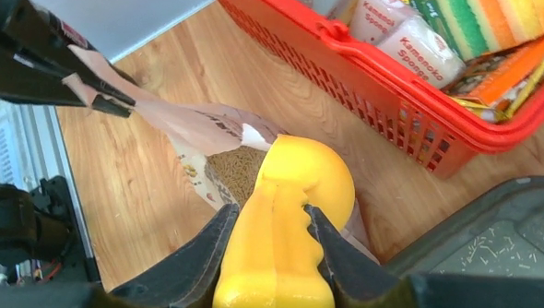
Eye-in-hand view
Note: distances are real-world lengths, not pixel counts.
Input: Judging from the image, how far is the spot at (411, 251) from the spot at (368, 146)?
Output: 161 mm
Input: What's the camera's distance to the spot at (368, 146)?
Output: 508 mm
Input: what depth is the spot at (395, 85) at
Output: 277 mm
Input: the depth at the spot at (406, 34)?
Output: 365 mm
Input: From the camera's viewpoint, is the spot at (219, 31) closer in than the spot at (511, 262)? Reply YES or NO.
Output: NO
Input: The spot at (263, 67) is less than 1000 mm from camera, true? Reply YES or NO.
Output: YES
